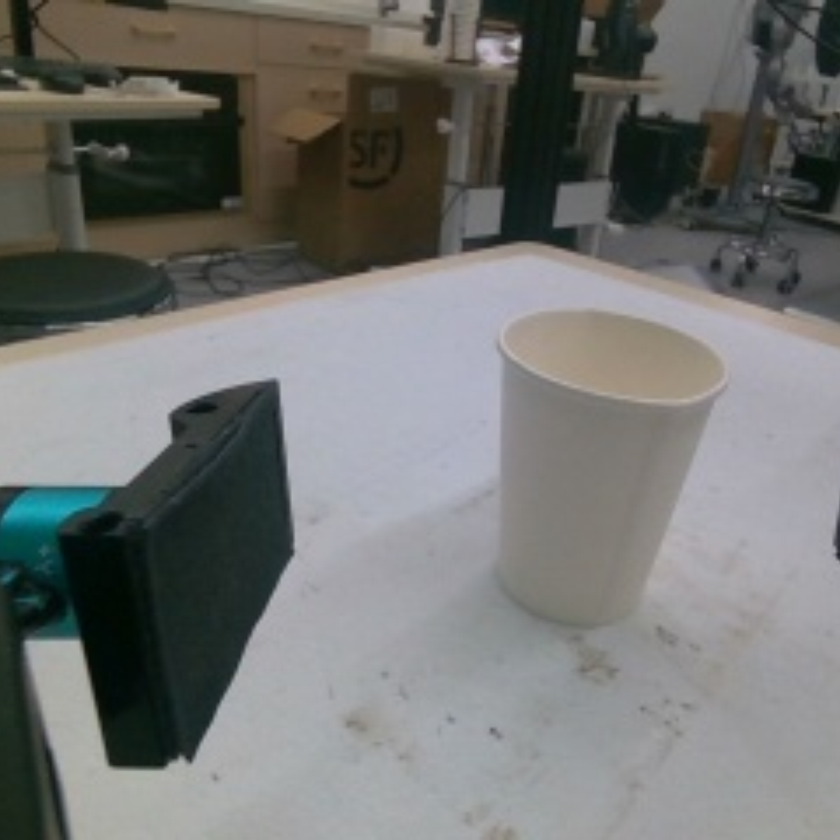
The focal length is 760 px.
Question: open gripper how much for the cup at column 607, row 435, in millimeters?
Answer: 58 millimeters

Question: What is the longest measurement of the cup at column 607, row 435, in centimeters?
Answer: 10.7 centimeters

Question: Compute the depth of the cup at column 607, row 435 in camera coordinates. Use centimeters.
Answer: 21.5 centimeters

